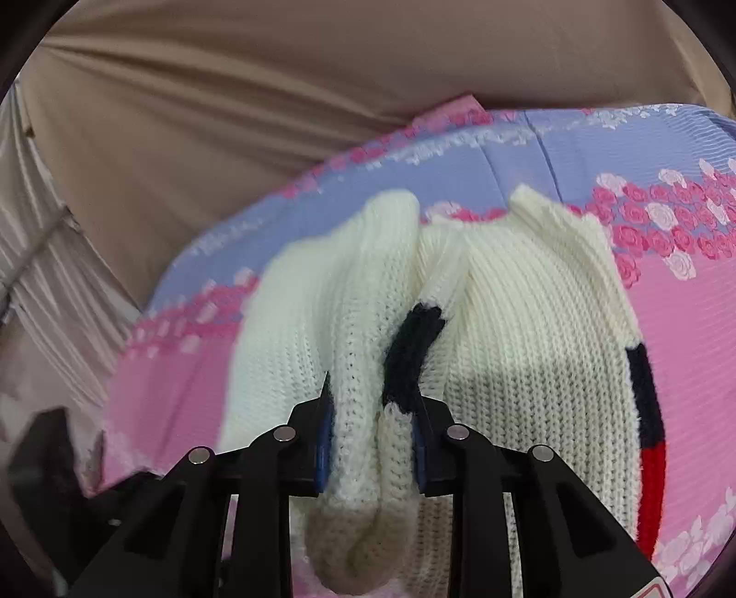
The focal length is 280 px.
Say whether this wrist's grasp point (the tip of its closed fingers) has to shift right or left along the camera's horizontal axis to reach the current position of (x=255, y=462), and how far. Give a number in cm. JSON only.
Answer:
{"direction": "left", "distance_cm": 3.2}

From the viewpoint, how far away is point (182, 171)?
1.561 feet

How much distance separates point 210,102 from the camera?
0.348 metres

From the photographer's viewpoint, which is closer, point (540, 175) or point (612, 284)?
point (612, 284)

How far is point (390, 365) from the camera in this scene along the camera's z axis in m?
0.110

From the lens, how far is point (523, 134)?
10.77 inches

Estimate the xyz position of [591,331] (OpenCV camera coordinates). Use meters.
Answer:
(0.114, 0.014, 0.113)

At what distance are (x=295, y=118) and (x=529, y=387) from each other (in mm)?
515

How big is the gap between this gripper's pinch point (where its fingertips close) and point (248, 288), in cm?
29.1

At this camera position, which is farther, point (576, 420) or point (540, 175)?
point (540, 175)

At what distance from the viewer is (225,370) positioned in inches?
11.14

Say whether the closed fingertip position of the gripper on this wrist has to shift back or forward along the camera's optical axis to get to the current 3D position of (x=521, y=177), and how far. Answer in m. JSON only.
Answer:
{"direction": "forward", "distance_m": 0.110}

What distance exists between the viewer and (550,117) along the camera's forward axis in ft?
0.922

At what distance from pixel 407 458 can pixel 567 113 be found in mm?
477

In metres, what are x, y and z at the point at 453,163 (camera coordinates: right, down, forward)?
(0.097, -0.170, 0.298)

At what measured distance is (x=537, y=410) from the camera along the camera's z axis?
0.359ft

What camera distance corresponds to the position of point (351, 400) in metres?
0.098

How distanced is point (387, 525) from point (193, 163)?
26.70 inches

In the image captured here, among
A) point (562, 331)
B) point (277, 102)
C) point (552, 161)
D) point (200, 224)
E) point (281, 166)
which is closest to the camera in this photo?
point (562, 331)

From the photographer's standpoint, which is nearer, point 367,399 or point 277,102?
point 367,399

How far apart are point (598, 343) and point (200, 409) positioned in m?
0.361

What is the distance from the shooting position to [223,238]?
0.502 m

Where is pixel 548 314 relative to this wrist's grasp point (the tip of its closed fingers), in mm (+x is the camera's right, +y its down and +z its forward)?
(94, -31, 2)

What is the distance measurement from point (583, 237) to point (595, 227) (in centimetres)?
2.8

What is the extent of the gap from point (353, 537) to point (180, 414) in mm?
307

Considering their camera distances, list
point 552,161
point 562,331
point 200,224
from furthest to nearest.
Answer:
point 200,224, point 552,161, point 562,331

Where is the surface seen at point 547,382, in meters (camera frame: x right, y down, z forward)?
(0.085, 0.038, 0.114)
